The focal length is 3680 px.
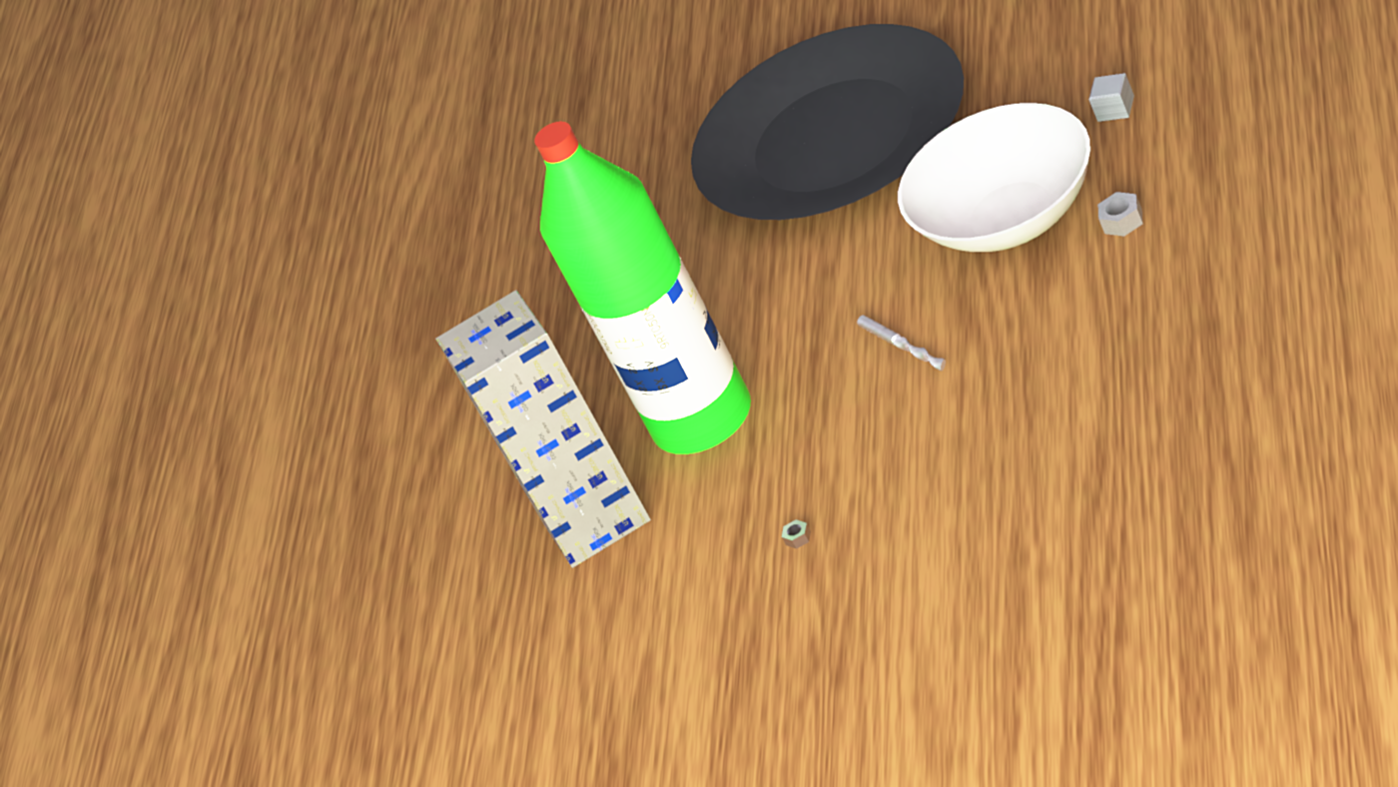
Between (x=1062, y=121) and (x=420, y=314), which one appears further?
(x=420, y=314)

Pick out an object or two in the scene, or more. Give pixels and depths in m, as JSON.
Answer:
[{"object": "box", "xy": [543, 427], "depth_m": 2.857}]

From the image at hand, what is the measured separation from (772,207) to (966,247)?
235 millimetres

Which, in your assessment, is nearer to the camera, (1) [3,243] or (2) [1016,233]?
(2) [1016,233]

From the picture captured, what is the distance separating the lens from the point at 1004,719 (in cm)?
264.4

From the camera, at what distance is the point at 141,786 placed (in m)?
2.947

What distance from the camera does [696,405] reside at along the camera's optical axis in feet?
9.688

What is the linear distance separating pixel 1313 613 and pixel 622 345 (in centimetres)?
61.4

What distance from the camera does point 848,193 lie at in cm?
313.2

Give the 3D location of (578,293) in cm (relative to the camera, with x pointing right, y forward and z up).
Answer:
(-9.5, 289.0, 7.9)

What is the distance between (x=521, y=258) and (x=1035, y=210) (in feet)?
1.613

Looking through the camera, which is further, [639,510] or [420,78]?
[420,78]

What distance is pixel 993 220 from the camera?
304.7 cm

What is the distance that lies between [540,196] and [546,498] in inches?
19.73

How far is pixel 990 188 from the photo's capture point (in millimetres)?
3078

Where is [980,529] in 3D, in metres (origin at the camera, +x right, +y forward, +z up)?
(0.213, 2.794, -0.104)

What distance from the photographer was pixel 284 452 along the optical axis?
10.470ft

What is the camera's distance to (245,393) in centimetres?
327.5
